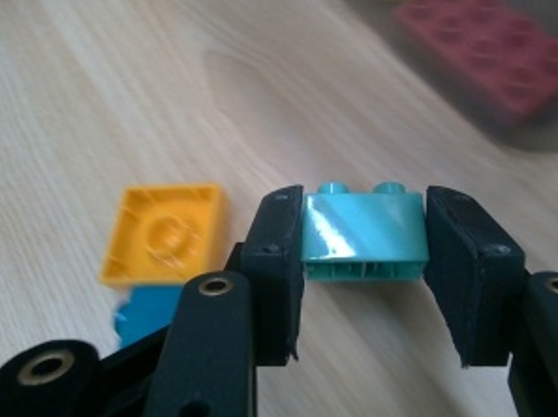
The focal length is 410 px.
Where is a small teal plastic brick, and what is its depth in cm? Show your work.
Position in the image: (363, 230)
Opposite edges: (365, 194), (365, 278)
Size in the image = 278 - 194 = 84 px
Actual size ≈ 2.0 cm
Distance = focal length · actual size / size in the image = 410 · 2.0 / 84 = 9.8 cm
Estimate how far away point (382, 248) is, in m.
0.091
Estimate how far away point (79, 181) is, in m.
0.150
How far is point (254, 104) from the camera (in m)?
0.159
